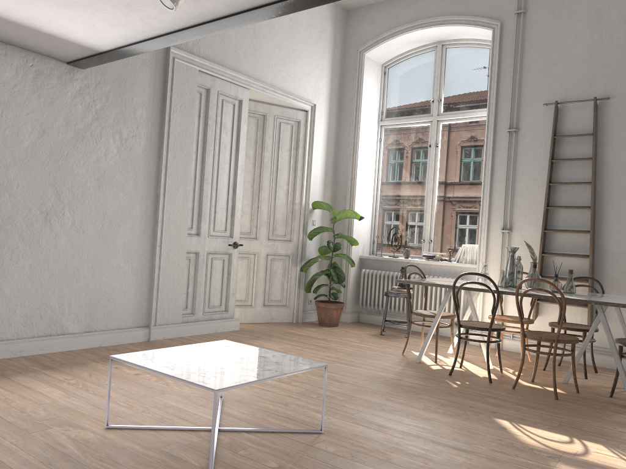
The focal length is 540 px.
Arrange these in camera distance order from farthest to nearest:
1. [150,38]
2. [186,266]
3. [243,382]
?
1. [186,266]
2. [150,38]
3. [243,382]

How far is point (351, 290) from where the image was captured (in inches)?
298

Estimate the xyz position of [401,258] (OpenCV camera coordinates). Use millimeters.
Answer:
(1232, 263, 7560)

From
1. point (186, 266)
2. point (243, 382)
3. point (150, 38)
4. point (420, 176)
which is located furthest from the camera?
point (420, 176)

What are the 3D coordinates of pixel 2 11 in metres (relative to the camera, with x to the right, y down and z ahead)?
(-2.04, -1.50, 3.56)

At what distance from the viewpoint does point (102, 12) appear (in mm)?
3472

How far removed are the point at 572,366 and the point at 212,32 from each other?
12.4 feet

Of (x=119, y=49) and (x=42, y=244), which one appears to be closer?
(x=119, y=49)

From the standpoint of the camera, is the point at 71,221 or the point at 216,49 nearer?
the point at 71,221

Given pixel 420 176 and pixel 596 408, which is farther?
pixel 420 176

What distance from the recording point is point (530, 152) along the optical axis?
6102 millimetres

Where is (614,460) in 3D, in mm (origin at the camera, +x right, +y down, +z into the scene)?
(1647, 1211, 2959)

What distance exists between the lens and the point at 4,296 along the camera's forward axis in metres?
4.29

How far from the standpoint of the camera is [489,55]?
697cm

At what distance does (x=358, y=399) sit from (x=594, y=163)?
369 cm

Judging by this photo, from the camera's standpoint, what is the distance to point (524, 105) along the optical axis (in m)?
6.17

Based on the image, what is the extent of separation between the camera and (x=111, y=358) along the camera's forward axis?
115 inches

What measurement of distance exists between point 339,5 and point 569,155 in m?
3.81

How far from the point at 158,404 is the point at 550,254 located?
4.38 m

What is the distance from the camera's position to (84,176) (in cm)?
477

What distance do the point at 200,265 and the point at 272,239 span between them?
4.45 feet

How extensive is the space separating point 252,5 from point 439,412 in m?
2.85

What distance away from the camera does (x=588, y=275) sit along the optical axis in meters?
5.69
